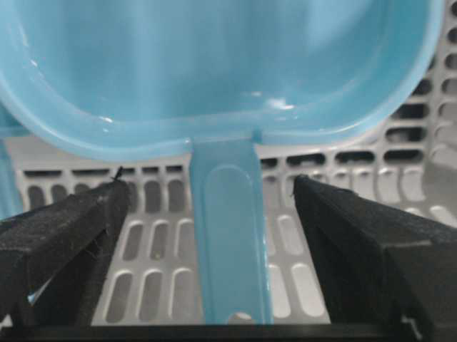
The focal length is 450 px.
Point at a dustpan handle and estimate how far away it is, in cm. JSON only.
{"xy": [228, 243], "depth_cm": 16.3}
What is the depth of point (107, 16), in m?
0.166
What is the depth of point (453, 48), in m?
0.248
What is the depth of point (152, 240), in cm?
25.2
